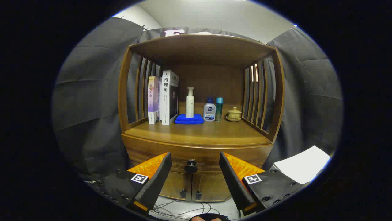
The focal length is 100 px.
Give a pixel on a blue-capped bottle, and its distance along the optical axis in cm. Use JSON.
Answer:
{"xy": [209, 110], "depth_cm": 48.6}

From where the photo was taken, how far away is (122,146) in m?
0.687

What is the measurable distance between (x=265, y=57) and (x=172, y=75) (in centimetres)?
43.2

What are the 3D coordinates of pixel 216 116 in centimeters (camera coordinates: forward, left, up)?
(50.8, -9.0, -0.7)

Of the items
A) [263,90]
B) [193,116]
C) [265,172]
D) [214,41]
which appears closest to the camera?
[265,172]

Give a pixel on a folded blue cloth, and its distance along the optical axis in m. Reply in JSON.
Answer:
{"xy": [189, 118], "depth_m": 0.449}

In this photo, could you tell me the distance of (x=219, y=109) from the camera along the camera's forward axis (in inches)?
19.53

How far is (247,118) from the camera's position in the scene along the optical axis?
0.492 meters

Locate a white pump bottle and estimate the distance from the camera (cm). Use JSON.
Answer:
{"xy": [189, 103], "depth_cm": 49.1}

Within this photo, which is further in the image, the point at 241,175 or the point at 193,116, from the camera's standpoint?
the point at 193,116

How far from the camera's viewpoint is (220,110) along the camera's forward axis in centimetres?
49.7

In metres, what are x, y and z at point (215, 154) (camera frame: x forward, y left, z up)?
(0.264, -0.049, -0.131)

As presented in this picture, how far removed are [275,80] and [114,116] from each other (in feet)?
3.480

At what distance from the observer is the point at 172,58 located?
435mm

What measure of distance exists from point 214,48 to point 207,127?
0.377m

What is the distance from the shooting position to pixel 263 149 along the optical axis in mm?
251

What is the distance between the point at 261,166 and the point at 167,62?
73.9 cm

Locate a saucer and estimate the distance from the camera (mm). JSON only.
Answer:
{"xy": [233, 120], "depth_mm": 499}

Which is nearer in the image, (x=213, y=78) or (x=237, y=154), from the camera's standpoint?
(x=237, y=154)

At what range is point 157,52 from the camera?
0.336 metres

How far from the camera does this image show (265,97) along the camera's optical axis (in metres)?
0.329
